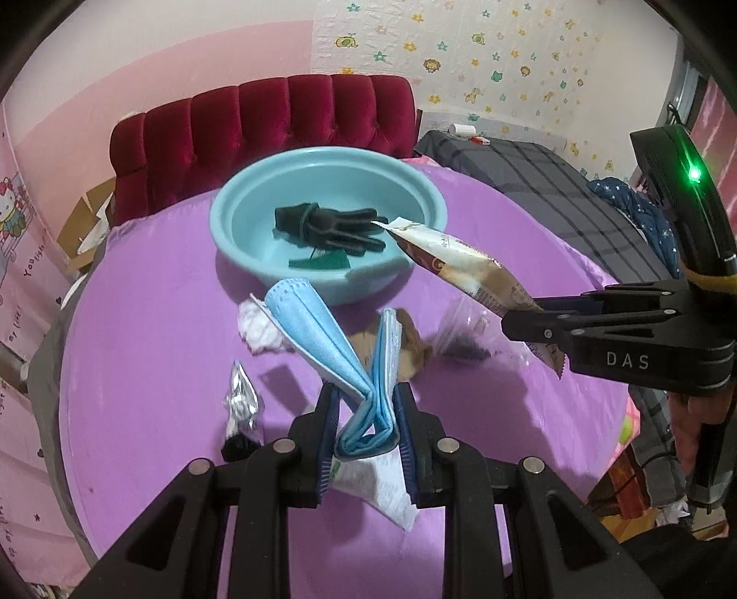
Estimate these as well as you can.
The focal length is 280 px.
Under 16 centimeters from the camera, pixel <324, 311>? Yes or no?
yes
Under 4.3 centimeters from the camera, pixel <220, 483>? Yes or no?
no
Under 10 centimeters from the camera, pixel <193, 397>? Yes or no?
no
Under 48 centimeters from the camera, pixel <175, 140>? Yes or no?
no
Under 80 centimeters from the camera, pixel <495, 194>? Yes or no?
yes
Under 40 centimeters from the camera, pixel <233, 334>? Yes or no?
yes
